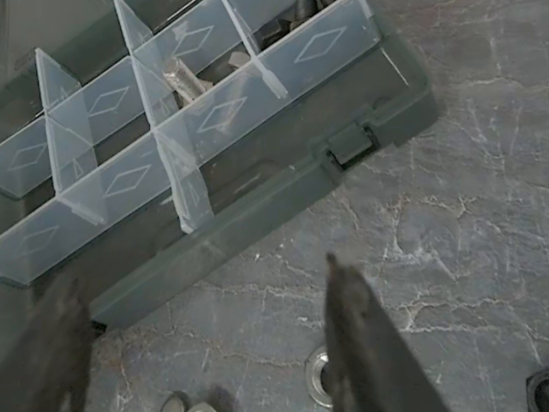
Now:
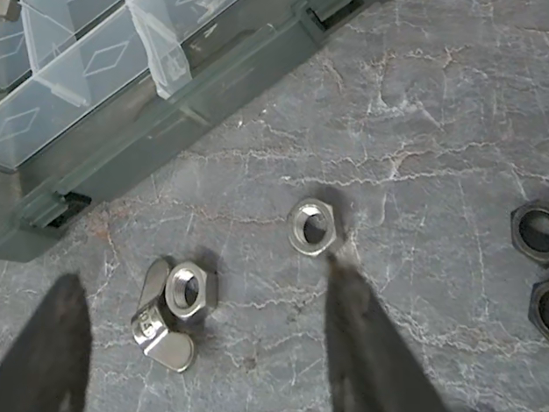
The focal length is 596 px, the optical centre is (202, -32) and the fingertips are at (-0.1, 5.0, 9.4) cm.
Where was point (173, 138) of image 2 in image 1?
[190, 268]
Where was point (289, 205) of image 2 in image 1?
[307, 350]
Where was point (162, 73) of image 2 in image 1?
[183, 202]
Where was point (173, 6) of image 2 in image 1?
[194, 132]
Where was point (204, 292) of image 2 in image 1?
out of view
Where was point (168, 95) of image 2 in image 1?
[191, 230]
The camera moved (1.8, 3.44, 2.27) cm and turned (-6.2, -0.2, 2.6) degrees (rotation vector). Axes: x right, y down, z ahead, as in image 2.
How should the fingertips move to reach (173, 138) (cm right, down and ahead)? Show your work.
Match in image 1: (190, 268)
Lens distortion: small, but non-square pixels can throw off triangulation
Depth ≈ 32.8 cm
Right of the camera ≈ -1.6 cm
Down from the camera ≈ 8.8 cm
Offset = (right, down, depth) − fingertips = (-1.6, 8.8, 32.8) − (-0.1, 5.0, 9.4) = (-1.5, 3.8, 23.4) cm
Would the fingertips close on that exact spot? no
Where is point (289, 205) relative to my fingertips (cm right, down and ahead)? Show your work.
Match in image 1: (307, 350)
Lens distortion: small, but non-square pixels can throw off triangulation
Depth ≈ 30.0 cm
Right of the camera ≈ 4.4 cm
Down from the camera ≈ 11.2 cm
Offset = (right, down, depth) − fingertips = (4.4, 11.2, 30.0) − (-0.1, 5.0, 9.4) = (4.5, 6.2, 20.6) cm
Would the fingertips close on that exact spot? no
